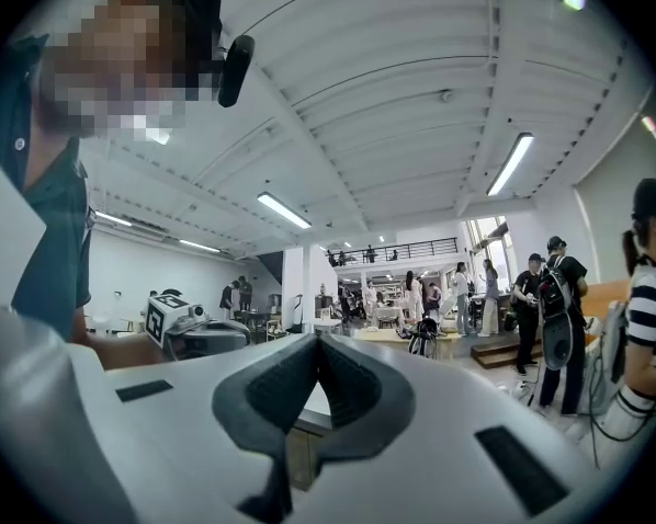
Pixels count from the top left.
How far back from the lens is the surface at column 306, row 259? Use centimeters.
About 398.9 centimeters.

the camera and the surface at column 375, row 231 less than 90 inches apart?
no

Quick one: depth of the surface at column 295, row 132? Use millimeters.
Looks like 1181 millimeters.

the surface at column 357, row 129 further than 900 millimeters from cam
yes

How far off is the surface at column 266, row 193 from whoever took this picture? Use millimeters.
Roughly 1894 millimeters.

